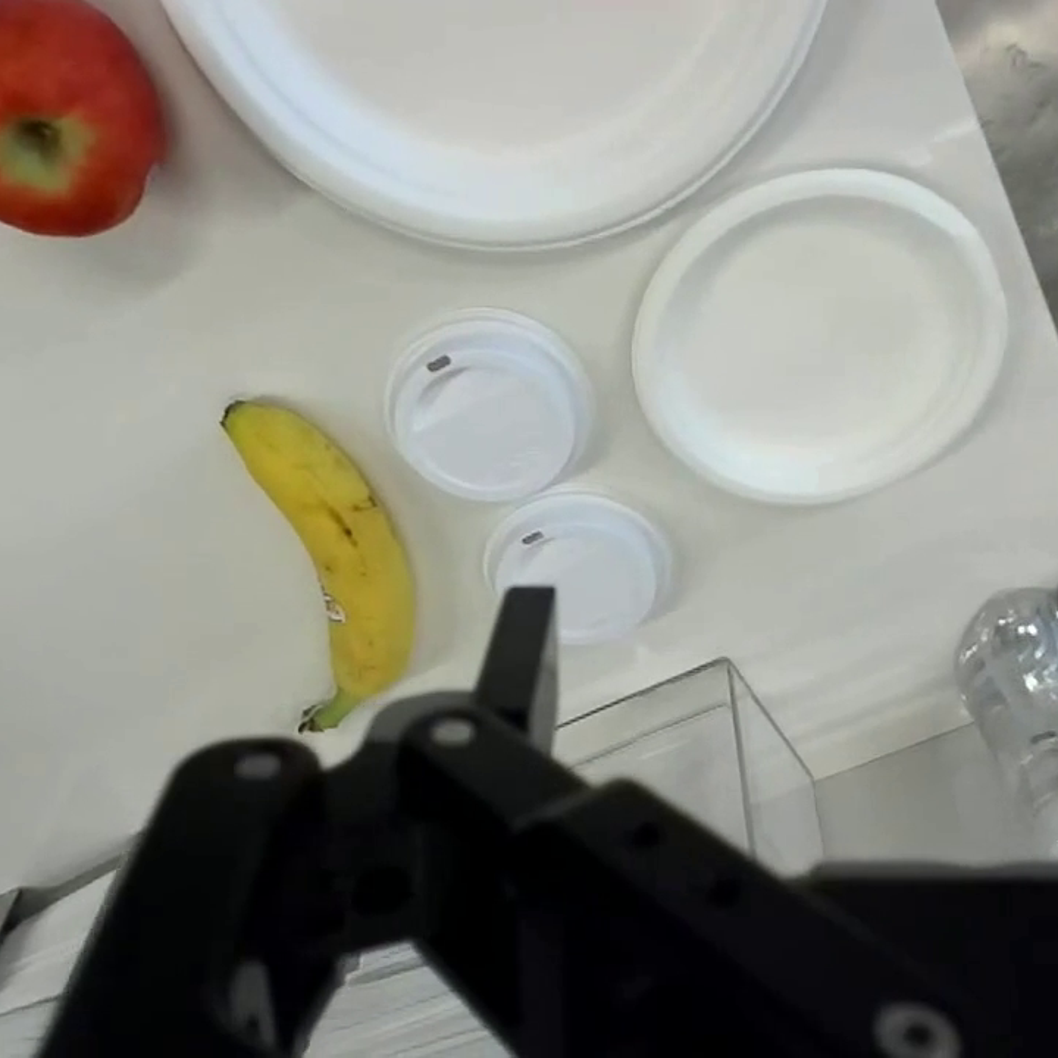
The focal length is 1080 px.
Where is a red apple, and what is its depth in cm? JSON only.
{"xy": [38, 118], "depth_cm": 32.8}
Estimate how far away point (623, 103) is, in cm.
38.6
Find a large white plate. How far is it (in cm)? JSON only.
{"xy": [516, 125], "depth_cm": 39.0}
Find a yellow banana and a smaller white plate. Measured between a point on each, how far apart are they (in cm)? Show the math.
Yellow banana: pixel (340, 544), depth: about 46.9 cm
Smaller white plate: pixel (822, 335), depth: about 44.2 cm
Difference in the image plane: about 22.2 cm
Depth difference = 46.9 - 44.2 = 2.7 cm
Straight-line distance = sqrt(difference in the image plane^2 + depth difference^2) = sqrt(22.2^2 + 2.7^2) = 22.4 cm
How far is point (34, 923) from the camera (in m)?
0.625
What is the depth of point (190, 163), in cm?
39.6
